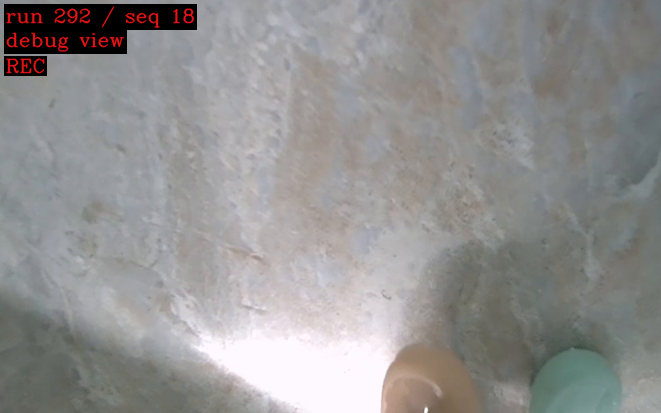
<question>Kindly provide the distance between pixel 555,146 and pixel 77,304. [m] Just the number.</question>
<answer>0.138</answer>
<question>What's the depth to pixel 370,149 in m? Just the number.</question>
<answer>0.100</answer>
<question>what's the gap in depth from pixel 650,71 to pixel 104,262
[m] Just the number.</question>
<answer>0.048</answer>
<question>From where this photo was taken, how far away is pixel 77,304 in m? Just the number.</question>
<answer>0.133</answer>
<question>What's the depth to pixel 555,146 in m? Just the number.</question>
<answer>0.088</answer>
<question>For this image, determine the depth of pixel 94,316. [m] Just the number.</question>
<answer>0.132</answer>
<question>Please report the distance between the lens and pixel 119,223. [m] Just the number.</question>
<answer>0.123</answer>
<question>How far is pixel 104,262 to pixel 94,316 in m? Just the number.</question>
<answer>0.017</answer>
